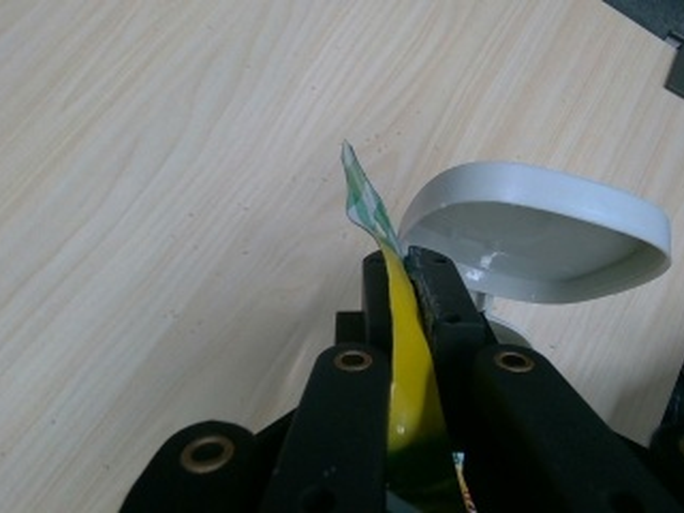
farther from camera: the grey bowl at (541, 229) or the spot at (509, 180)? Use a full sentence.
Of the grey bowl at (541, 229) and the spot at (509, 180), the one sitting further away is the grey bowl at (541, 229).
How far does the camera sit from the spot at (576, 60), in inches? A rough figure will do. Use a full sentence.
The spot at (576, 60) sits 13 inches from the camera.
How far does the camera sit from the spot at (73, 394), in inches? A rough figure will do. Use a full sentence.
The spot at (73, 394) appears at a camera distance of 10 inches.
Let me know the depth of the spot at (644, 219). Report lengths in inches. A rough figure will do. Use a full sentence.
The z-distance from the camera to the spot at (644, 219) is 4 inches.
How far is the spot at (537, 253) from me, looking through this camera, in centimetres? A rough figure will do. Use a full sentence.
The camera sees the spot at (537, 253) at a depth of 16 centimetres.
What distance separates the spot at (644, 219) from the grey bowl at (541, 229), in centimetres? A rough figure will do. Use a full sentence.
A string stretched from the spot at (644, 219) to the grey bowl at (541, 229) would measure 3 centimetres.
